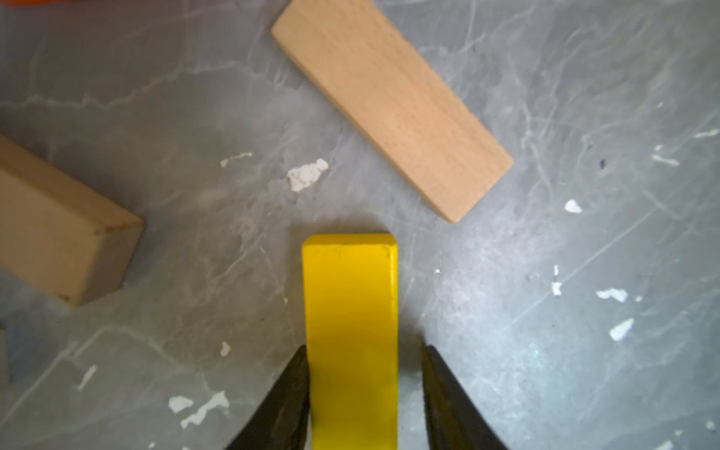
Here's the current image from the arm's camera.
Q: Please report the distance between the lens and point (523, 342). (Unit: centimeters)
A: 9.5cm
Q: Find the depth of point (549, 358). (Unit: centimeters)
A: 9.6cm
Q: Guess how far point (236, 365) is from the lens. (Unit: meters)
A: 0.098m
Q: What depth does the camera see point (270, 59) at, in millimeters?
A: 84mm
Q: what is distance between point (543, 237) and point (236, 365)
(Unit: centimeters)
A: 12.4cm
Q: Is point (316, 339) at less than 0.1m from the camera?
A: Yep
